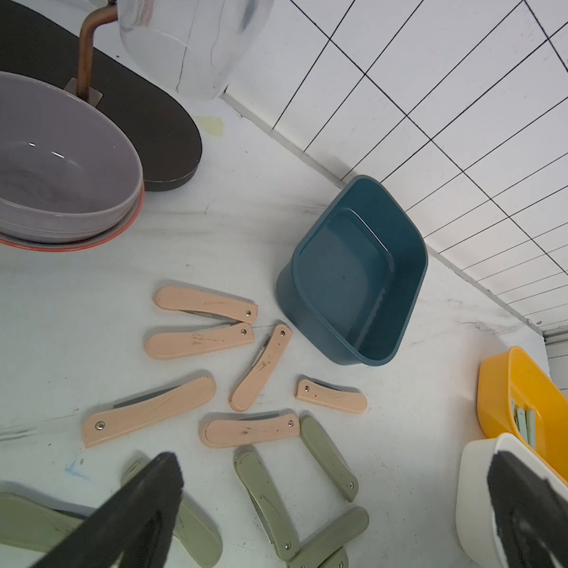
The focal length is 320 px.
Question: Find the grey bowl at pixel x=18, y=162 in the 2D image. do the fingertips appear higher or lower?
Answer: Lower

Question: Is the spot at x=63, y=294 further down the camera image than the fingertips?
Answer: No

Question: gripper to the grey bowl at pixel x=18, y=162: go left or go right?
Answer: Left

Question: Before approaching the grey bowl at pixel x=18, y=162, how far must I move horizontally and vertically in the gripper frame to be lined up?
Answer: Left 22.8cm; up 5.8cm

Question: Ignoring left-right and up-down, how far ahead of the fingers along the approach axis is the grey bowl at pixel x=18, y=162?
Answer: Around 18.6cm

